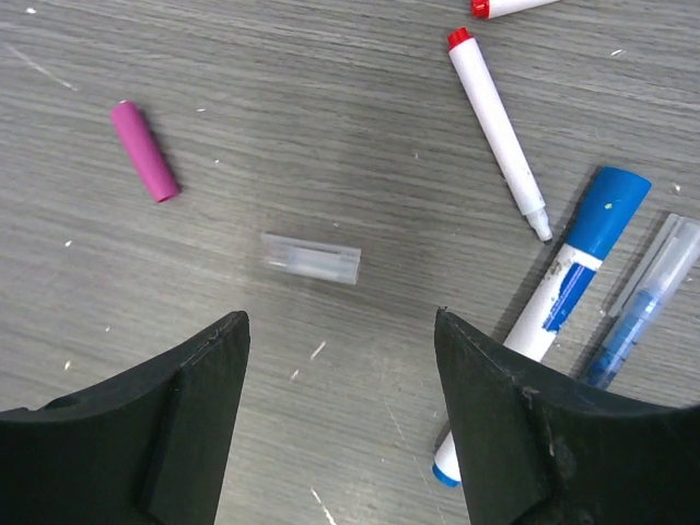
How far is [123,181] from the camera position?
194mm

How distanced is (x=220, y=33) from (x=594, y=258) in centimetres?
16.8

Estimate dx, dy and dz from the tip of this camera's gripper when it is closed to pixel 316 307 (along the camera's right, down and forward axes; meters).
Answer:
(-0.010, 0.000, 0.041)

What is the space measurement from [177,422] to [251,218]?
0.112m

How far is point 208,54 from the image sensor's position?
175mm

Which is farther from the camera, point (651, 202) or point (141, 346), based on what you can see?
point (141, 346)

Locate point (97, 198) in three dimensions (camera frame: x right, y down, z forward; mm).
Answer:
(-114, -32, 197)

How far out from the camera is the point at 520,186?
159 millimetres

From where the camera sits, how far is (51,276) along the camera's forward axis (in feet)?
0.693

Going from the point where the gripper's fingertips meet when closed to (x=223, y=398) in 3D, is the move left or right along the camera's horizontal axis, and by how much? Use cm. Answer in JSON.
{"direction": "left", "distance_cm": 3.1}

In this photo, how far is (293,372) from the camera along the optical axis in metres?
0.199

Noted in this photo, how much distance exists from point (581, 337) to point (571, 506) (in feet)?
0.414

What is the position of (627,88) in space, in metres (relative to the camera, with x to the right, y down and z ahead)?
(0.101, -0.064, 0.152)

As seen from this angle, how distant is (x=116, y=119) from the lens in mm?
176

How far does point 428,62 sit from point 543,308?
4.03 inches

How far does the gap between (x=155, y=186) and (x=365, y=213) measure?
3.53 inches

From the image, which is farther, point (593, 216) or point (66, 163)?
point (66, 163)

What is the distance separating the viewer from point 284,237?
18.6 cm

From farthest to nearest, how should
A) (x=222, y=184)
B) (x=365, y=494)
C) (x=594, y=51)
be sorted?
(x=365, y=494) > (x=222, y=184) > (x=594, y=51)

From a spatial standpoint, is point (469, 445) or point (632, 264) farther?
point (632, 264)

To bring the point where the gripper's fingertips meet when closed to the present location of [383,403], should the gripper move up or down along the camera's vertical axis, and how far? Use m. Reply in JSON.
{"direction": "down", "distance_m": 0.044}

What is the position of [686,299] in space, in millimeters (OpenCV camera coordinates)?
(132, 12, 164)

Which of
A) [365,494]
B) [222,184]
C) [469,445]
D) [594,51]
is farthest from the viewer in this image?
[365,494]

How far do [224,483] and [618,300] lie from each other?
203mm

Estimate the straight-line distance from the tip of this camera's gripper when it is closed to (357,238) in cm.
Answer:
4.4

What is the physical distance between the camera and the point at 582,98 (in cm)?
15.5

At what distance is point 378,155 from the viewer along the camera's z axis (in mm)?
172
